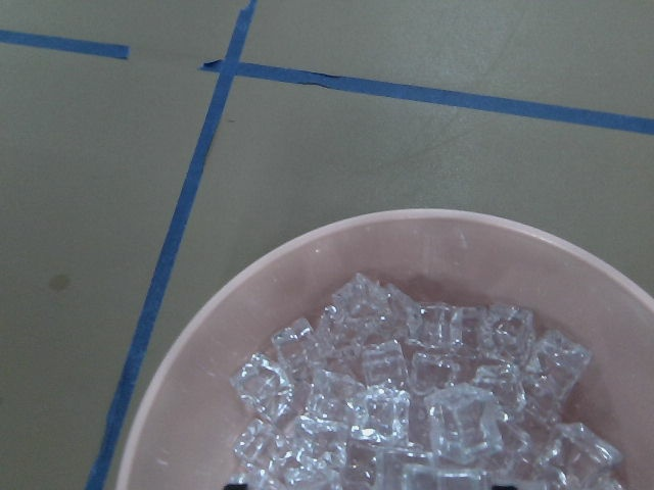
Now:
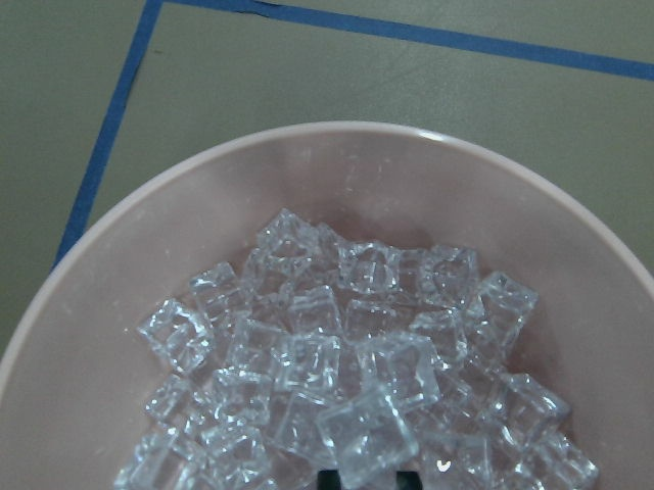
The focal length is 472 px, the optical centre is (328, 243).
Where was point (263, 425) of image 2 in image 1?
[340, 467]
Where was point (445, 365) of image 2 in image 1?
[505, 416]
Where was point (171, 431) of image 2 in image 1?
[261, 473]
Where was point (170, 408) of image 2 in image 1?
[257, 452]
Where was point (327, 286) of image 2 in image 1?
[395, 340]
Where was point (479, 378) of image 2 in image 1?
[537, 426]
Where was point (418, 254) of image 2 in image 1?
[477, 312]
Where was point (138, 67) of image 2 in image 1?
[214, 135]
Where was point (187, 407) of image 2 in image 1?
[270, 449]
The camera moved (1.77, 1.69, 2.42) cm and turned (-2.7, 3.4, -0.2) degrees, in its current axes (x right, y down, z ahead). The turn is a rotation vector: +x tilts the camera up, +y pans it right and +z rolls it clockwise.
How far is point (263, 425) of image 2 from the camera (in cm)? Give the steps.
Same point in image 1: (340, 467)
Lens distortion: small
With the camera's turn undone = (340, 467) rotated by (2.7, -3.4, 0.2) degrees = (311, 440)
Disparity in x = 311 - 263 = 48 px
Pixels from centre = 311 - 328 = -17 px
Depth = (focal length * move right - pixels from centre * move ahead) / disparity = (472 * 1.77 - (-17) * 2.42) / 48 = (835.44 - (-41.14)) / 48 = 876.58 / 48 = 18.3 cm
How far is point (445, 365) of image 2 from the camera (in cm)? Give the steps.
Same point in image 1: (505, 416)
Lens distortion: small
With the camera's turn undone = (505, 416) rotated by (2.7, -3.4, 0.2) degrees = (471, 389)
Disparity in x = 471 - 445 = 26 px
Pixels from centre = 471 - 328 = 143 px
Depth = (focal length * move right - pixels from centre * move ahead) / disparity = (472 * 1.77 - 143 * 2.42) / 26 = (835.44 - 346.06) / 26 = 489.38 / 26 = 18.8 cm
